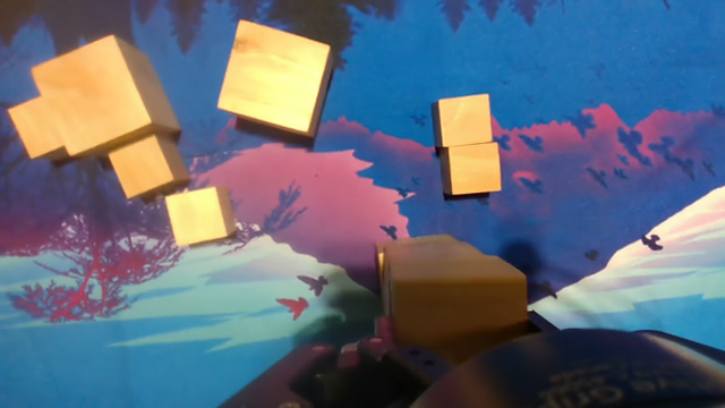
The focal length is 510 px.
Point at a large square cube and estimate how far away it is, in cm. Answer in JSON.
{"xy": [102, 83], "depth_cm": 27.3}
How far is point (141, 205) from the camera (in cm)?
32.6
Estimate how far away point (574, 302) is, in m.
0.347
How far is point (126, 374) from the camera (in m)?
0.334
